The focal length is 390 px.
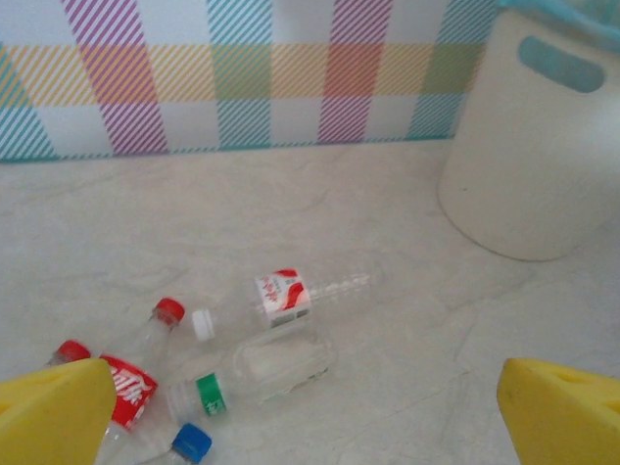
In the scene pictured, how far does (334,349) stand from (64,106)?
524 millimetres

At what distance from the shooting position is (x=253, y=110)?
633 mm

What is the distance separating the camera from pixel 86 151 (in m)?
0.62

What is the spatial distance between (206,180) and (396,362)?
0.38 m

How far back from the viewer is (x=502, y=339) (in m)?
0.46

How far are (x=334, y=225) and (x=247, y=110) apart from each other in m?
0.25

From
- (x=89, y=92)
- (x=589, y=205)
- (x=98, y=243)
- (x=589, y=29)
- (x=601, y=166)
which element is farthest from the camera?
(x=89, y=92)

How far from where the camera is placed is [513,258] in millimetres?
546

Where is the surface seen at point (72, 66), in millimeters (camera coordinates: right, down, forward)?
(-329, -232, 524)

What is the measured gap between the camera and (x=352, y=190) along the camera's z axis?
0.61 meters

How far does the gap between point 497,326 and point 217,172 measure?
0.45 m

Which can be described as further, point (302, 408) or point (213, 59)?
point (213, 59)

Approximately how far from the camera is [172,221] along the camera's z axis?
1.750 feet

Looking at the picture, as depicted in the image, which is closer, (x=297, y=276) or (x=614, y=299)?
(x=297, y=276)

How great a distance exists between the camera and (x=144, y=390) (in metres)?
0.34

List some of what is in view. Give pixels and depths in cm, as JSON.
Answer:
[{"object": "red-capped bottle", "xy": [166, 313], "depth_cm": 39.9}, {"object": "green-labelled bottle", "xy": [252, 375], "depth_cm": 35.4}, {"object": "white-capped bottle", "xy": [289, 297], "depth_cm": 40.0}, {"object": "blue cap", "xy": [191, 441], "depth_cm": 32.3}]

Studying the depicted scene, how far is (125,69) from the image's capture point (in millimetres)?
542

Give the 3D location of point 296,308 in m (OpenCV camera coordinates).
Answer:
(-0.014, 0.080, 0.400)
